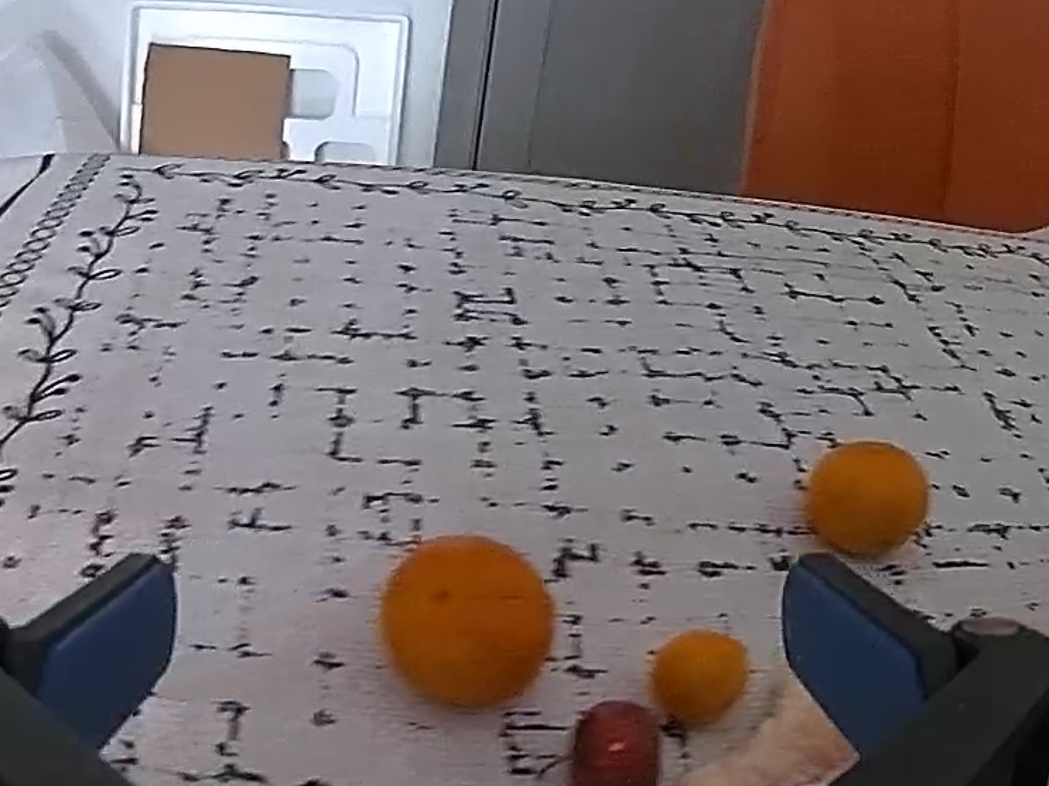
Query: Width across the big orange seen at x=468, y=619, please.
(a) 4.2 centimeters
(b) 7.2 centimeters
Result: a
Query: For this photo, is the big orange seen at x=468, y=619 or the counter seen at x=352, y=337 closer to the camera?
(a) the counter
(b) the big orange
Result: b
